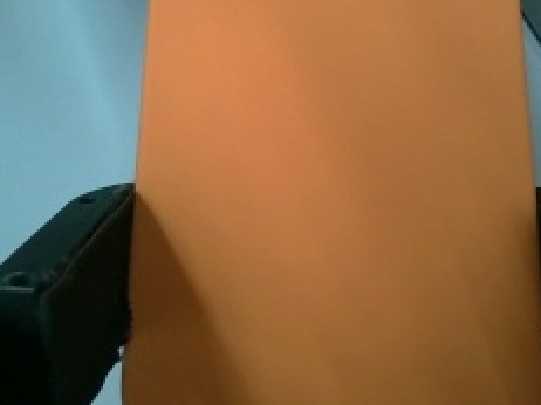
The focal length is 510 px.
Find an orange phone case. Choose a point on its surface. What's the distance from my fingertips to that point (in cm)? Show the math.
Where the fingertips would meet: at (320, 205), depth: about 11.2 cm
Orange phone case: at (338, 338), depth: about 7.7 cm
Forward = object depth - fingertip depth = 7.7 - 11.2 = -3.5 cm
Right of the fingertips: about 0.0 cm
Down from the fingertips: about 1.8 cm
Distance = sqrt(forward^2 + right^2 + down^2) = sqrt((-3.5)^2 + 0.0^2 + 1.8^2) = 3.9 cm
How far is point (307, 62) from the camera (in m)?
0.086
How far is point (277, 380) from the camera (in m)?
0.076
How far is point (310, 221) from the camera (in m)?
0.080
